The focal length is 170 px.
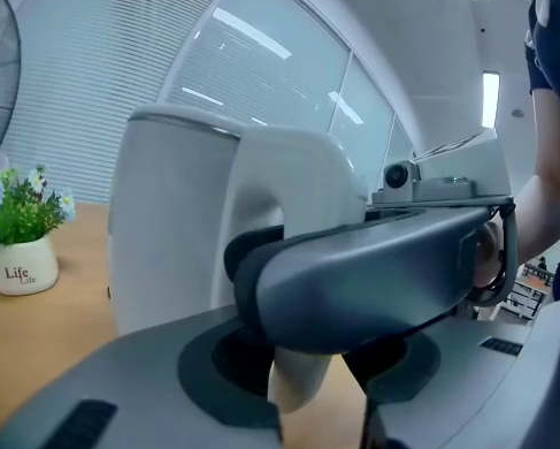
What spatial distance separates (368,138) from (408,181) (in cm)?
183.1

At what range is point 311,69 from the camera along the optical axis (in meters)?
0.929

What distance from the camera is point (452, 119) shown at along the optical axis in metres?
1.915

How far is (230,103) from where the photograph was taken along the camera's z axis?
30.63 inches

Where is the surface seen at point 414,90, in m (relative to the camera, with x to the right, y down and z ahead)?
(2.053, -2.111, 1.777)

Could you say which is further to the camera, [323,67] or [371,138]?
[371,138]

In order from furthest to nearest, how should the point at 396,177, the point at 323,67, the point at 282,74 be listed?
1. the point at 323,67
2. the point at 282,74
3. the point at 396,177

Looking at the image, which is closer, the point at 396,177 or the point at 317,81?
the point at 396,177

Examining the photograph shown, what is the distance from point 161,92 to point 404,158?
9.782 ft

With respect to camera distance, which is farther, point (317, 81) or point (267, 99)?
point (317, 81)

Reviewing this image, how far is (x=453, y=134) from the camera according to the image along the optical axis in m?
2.159

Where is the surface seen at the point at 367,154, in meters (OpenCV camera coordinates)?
(0.902, -0.729, 1.581)

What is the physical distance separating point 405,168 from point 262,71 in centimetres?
108.8

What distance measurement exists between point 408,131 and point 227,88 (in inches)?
107.14

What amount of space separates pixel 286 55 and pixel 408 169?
1233mm

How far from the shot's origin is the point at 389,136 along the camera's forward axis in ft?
5.699

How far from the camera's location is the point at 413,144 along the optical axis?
2255 mm

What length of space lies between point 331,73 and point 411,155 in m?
2.303

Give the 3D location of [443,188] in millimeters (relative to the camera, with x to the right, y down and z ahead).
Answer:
(99, -21, 78)

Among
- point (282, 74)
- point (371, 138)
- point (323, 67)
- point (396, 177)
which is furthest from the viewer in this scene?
point (371, 138)

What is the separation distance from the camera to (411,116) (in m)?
1.961

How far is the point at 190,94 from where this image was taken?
0.663 meters

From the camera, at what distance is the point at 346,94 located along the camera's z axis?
116.8 cm
